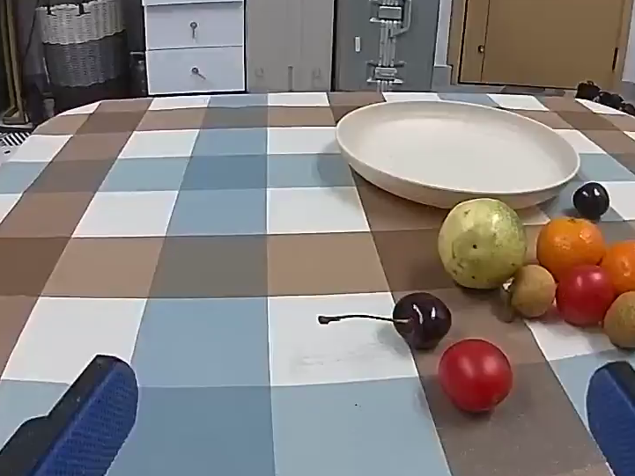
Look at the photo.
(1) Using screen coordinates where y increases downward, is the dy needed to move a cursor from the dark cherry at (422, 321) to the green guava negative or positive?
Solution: negative
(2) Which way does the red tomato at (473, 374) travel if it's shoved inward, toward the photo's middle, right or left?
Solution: left
